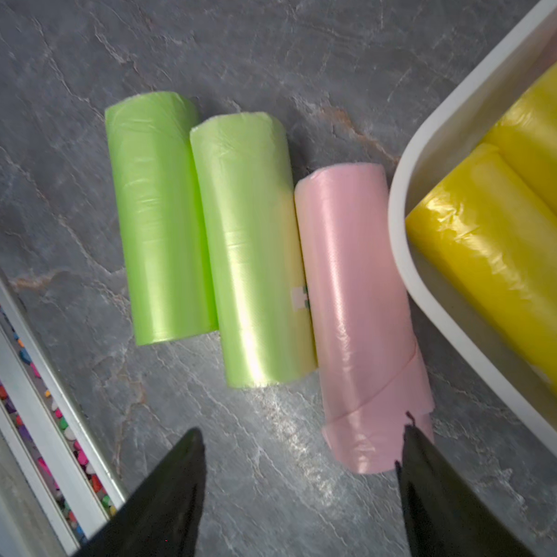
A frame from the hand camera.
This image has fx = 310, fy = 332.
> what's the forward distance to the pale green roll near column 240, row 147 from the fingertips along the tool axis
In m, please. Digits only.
0.100
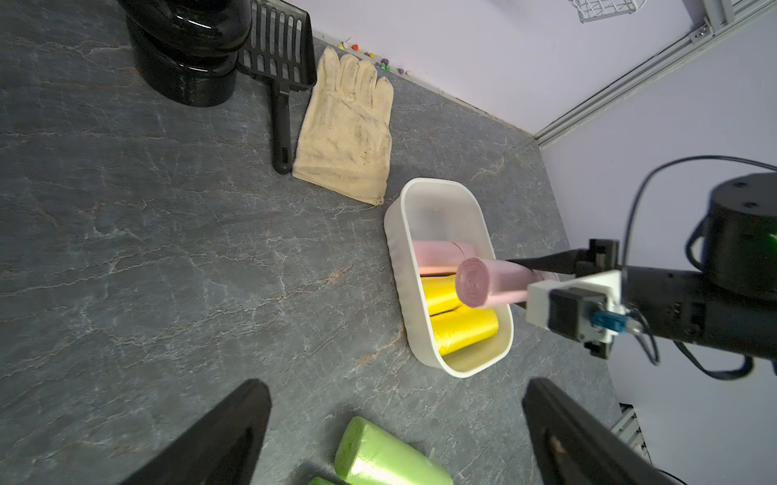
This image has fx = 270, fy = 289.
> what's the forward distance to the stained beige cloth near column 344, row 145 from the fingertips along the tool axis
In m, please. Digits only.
0.347
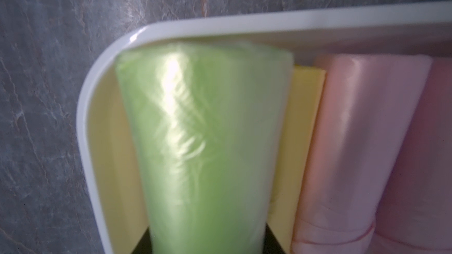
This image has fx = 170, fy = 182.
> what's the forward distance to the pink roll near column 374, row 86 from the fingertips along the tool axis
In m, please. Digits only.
0.014
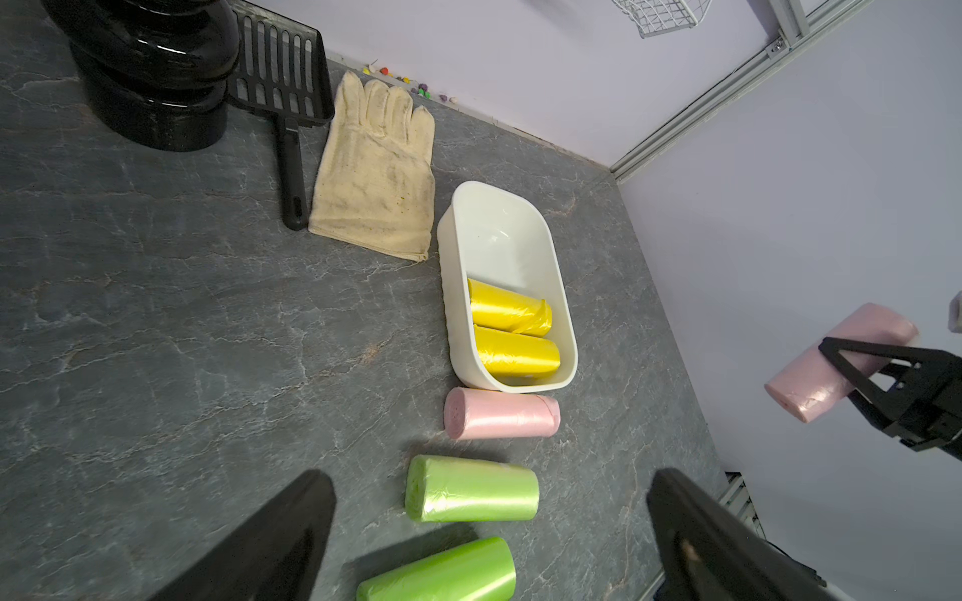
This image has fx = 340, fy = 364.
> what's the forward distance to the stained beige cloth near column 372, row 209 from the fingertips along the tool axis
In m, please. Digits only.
0.327
